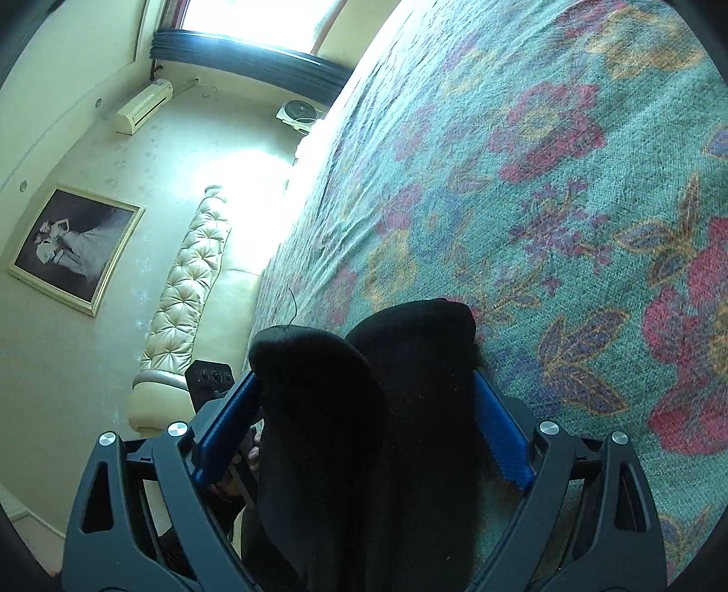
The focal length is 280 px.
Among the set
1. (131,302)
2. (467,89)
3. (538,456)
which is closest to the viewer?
(538,456)

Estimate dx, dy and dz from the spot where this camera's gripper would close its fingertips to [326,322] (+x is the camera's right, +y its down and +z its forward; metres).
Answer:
(-0.047, -0.004, 0.200)

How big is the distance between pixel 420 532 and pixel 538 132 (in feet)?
0.651

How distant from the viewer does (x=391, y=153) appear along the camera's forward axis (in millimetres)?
297

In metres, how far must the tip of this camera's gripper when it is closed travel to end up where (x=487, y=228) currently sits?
0.098

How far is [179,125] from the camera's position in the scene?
1867 millimetres

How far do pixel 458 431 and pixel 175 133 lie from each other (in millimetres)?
2920

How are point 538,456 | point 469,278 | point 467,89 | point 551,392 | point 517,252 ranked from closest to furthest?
point 538,456 < point 551,392 < point 517,252 < point 469,278 < point 467,89

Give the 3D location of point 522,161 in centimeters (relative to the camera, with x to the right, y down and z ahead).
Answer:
(8.4, -7.1, 11.9)

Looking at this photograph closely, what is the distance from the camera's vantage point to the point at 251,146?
2.112 metres

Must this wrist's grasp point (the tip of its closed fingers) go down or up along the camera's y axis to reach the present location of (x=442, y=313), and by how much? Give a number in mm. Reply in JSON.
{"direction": "up", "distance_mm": 28}

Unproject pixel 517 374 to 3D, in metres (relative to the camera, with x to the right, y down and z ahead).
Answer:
(0.064, 0.033, 0.102)

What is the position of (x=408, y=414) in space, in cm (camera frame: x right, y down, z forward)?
(1.8, 5.0, 10.9)

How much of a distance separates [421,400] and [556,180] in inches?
4.60

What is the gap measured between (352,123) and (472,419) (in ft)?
2.185

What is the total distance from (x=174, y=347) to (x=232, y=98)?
2.755 m

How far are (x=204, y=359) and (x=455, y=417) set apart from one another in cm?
131.8

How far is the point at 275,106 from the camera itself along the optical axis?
248.0cm

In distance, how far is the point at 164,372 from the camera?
101.8 centimetres

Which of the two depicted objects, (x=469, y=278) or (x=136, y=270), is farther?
(x=136, y=270)

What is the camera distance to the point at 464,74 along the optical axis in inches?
7.30

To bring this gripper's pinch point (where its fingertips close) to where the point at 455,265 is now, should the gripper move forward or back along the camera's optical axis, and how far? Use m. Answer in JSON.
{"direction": "forward", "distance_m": 0.029}

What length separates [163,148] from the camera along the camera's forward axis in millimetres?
1713

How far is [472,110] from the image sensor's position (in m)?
0.167

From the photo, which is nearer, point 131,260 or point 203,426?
point 203,426

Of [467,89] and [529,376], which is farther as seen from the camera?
[467,89]

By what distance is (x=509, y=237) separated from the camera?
0.124 m
